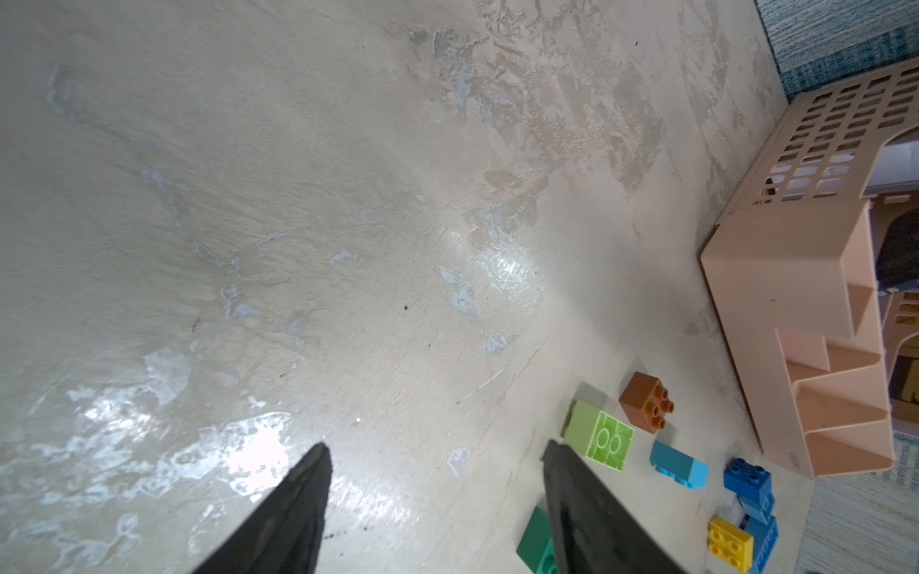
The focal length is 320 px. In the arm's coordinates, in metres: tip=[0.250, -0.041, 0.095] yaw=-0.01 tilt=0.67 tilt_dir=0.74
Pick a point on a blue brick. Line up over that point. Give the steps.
Blue brick: at (747, 479)
Going straight down, the gripper lands at: (368, 381)
Offset right in the image ≈ 0.410 m
Offset up in the image ≈ -0.163 m
Image right, in the arm's axes = (cos(yaw), sin(yaw)) = (cos(-0.01), sin(-0.01)) = (1.000, -0.010)
Image up, in the arm's axes = (-sin(yaw), cos(yaw)) = (0.010, 1.000)
Move = offset right × image right + offset up × image up = 0.410 × (1.000, -0.010) + (-0.163) × (0.010, 1.000) = (0.408, -0.167) m
New position = tip + move = (0.250, -0.041) + (0.408, -0.167) = (0.658, -0.208) m
Distance to move = √(0.408² + (-0.167)²) = 0.441 m
Lined up before moving (within 0.02 m)? 0.441 ≥ 0.02, so no
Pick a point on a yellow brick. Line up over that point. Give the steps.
Yellow brick: at (728, 541)
Going straight down, the gripper lands at: (368, 381)
Offset right in the image ≈ 0.380 m
Offset up in the image ≈ -0.219 m
Image right, in the arm's axes = (cos(yaw), sin(yaw)) = (cos(-0.01), sin(-0.01)) = (1.000, -0.010)
Image up, in the arm's axes = (-sin(yaw), cos(yaw)) = (0.010, 1.000)
Move = offset right × image right + offset up × image up = 0.380 × (1.000, -0.010) + (-0.219) × (0.010, 1.000) = (0.378, -0.223) m
New position = tip + move = (0.250, -0.041) + (0.378, -0.223) = (0.628, -0.264) m
Distance to move = √(0.378² + (-0.223)²) = 0.439 m
Lined up before moving (within 0.02 m)? 0.439 ≥ 0.02, so no
